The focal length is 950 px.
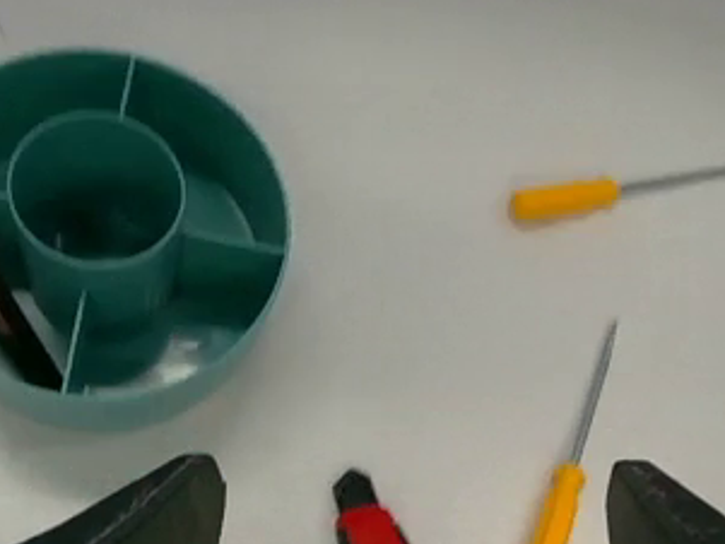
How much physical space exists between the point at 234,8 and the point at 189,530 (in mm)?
433

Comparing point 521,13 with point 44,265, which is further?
point 521,13

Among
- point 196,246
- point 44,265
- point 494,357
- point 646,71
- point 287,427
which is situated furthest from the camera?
point 646,71

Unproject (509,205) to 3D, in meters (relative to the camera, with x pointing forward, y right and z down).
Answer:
(0.525, 0.082, -0.036)

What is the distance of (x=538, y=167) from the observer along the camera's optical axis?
0.538 metres

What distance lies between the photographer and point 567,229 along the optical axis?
20.83 inches

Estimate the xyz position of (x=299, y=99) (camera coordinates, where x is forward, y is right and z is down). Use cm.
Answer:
(51.8, -3.2, -9.0)

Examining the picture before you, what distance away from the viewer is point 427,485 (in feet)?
1.508

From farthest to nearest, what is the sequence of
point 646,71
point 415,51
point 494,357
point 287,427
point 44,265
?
point 646,71, point 415,51, point 494,357, point 287,427, point 44,265

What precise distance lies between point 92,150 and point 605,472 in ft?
0.973

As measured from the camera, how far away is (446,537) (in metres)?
0.453

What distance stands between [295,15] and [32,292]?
21.9 cm

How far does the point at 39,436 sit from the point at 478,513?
20.9 centimetres

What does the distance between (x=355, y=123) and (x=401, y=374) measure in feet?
0.459

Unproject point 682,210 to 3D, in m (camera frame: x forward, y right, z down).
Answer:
(0.552, 0.191, -0.037)

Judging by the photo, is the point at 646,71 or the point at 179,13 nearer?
the point at 179,13

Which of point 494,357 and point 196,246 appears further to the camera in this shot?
point 494,357

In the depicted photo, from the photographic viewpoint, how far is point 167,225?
0.392 meters

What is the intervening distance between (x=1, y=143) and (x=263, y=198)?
0.361ft

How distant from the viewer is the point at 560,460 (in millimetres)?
480

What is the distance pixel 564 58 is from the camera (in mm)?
569

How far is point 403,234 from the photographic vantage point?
0.504 metres

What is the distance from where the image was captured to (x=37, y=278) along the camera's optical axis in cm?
36.9
